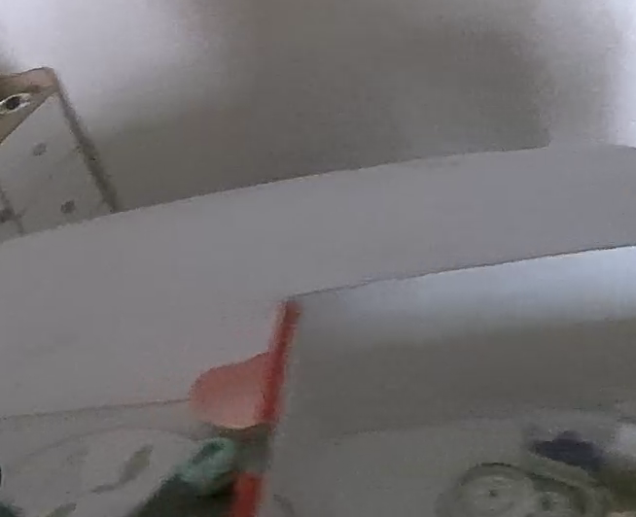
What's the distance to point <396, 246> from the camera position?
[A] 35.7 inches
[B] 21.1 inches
[B]

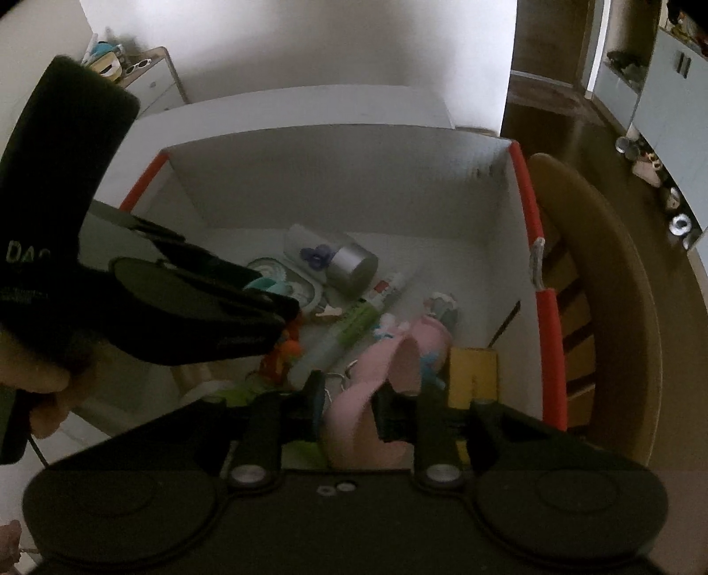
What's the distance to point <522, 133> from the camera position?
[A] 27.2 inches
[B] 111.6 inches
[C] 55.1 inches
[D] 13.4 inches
[C]

